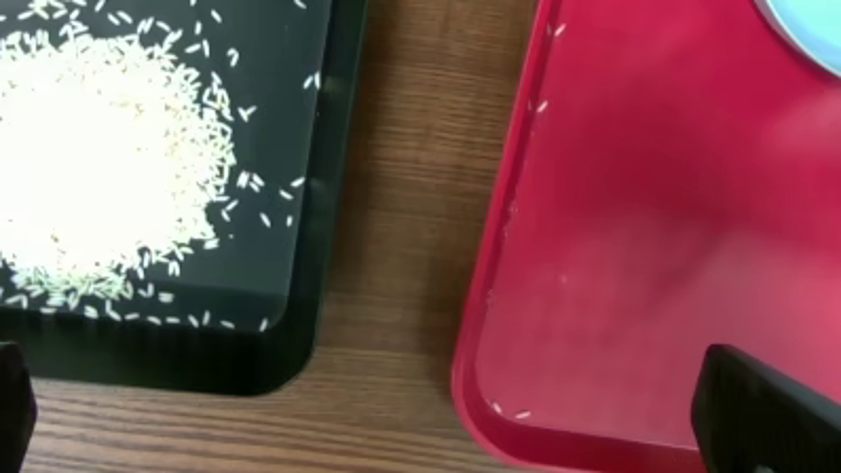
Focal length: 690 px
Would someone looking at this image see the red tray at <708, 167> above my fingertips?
Yes

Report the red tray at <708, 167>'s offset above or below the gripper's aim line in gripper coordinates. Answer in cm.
8.4 centimeters down

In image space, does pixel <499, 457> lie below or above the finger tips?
Below

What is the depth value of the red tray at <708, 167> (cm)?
32.5 centimeters

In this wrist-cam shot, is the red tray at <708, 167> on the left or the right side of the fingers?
Right

